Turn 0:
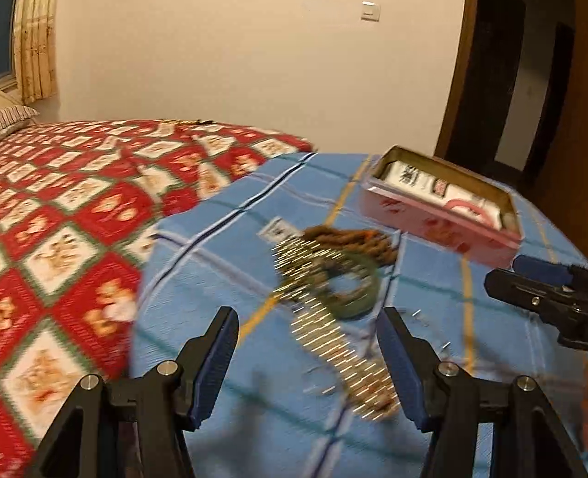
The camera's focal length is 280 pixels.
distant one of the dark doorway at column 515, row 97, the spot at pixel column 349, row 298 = dark doorway at column 515, row 97
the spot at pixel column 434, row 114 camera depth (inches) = 45.5
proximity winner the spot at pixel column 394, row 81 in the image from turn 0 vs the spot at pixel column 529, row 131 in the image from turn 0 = spot at pixel column 394, row 81 in the image from turn 0
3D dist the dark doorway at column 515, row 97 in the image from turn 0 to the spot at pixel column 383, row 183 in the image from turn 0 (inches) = 119.7
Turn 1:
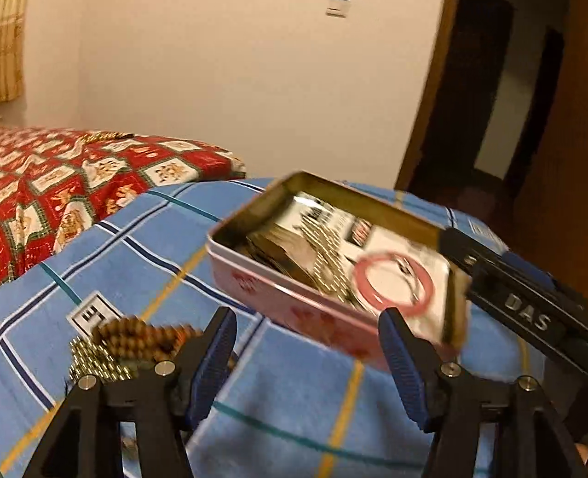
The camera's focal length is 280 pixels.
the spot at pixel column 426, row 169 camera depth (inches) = 97.5
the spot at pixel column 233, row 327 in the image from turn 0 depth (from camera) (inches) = 4.4
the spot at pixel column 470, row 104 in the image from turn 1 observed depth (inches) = 82.7
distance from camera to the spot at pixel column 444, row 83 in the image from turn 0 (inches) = 41.3
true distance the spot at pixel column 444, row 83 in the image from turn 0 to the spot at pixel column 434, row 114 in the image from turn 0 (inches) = 6.7
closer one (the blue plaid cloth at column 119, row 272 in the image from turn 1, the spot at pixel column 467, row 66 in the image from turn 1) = blue plaid cloth at column 119, row 272 in the image from turn 1
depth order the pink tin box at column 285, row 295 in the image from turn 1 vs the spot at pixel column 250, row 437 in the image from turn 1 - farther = pink tin box at column 285, row 295 in the image from turn 1
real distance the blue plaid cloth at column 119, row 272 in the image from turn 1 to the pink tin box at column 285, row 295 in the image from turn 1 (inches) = 5.6
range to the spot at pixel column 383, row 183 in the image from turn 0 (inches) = 11.1
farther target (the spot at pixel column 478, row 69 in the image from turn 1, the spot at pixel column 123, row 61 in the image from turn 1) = spot at pixel column 478, row 69 in the image from turn 1
